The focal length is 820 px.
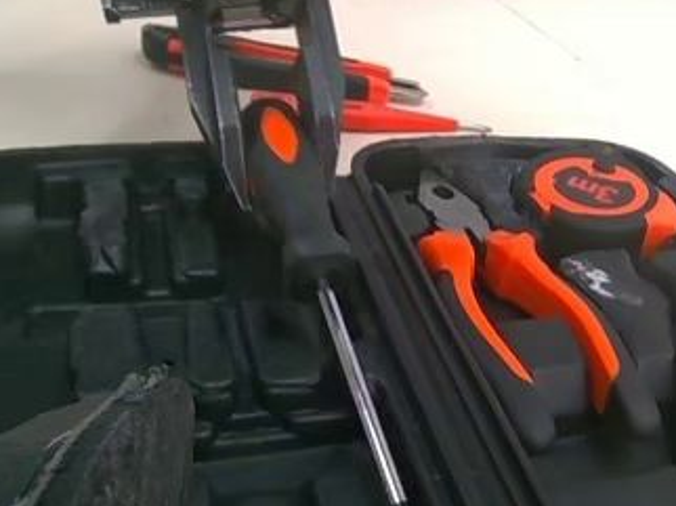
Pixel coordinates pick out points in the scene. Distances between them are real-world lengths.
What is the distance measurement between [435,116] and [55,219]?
21.2cm

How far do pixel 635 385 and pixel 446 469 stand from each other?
7.1 centimetres

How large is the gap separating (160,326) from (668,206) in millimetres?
201

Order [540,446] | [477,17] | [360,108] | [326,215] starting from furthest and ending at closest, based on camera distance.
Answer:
[477,17] > [360,108] > [326,215] > [540,446]

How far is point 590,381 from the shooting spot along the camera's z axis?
0.240m

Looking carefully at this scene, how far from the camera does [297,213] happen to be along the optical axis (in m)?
0.264

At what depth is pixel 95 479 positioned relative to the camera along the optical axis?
0.232ft

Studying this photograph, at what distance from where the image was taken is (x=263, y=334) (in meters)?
0.246

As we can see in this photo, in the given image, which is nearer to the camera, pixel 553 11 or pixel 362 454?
pixel 362 454

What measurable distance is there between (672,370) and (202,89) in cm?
18.1

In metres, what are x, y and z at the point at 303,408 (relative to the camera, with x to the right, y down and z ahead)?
(-0.010, 0.043, 0.228)

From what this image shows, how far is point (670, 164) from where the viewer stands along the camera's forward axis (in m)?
0.435

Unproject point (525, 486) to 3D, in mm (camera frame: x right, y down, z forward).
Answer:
(46, 58, 197)

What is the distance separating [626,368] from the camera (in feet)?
0.785

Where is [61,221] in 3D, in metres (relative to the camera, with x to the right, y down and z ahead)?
(-0.101, -0.011, 0.313)

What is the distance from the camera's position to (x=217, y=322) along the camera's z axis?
25.2 centimetres

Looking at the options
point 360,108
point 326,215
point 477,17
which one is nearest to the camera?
point 326,215

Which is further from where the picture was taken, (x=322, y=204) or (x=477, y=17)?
(x=477, y=17)

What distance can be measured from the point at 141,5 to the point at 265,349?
0.142m

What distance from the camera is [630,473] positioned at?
8.56 inches

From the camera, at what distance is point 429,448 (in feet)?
0.692

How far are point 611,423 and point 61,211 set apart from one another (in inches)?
8.27

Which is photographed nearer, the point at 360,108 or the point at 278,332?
the point at 278,332
